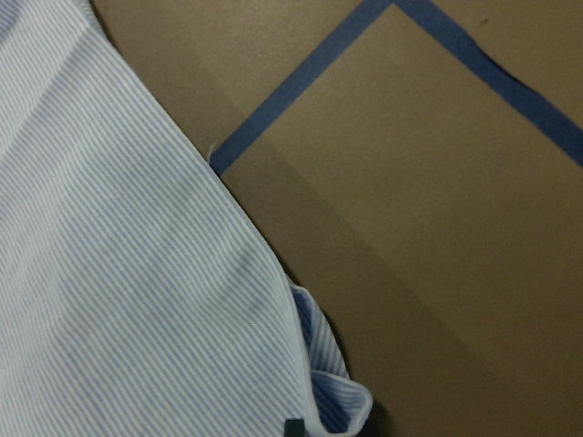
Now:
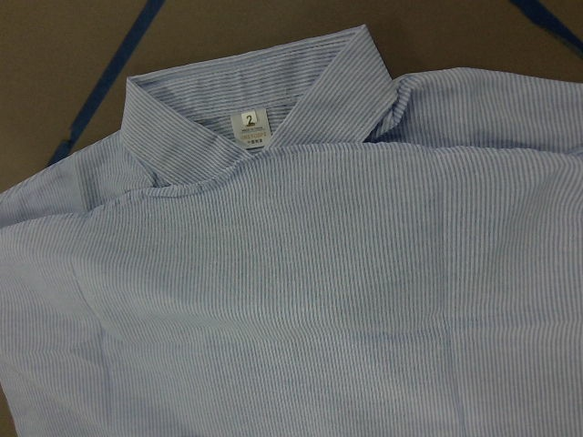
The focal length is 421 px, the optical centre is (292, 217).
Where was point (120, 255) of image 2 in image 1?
out of view
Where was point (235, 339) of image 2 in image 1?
out of view
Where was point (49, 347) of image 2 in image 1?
out of view
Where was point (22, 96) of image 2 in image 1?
out of view
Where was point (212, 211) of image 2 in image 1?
out of view
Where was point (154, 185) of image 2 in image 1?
out of view
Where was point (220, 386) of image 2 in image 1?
out of view
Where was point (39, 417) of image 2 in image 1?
out of view
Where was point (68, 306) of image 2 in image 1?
out of view
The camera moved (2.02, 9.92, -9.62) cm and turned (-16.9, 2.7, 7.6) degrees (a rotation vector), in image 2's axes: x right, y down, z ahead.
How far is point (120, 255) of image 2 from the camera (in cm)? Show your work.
Same point in image 1: out of view, so can't triangulate
Estimated depth ≈ 31.7 cm
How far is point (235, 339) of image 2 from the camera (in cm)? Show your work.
Same point in image 1: out of view, so can't triangulate
Estimated depth ≈ 31.9 cm
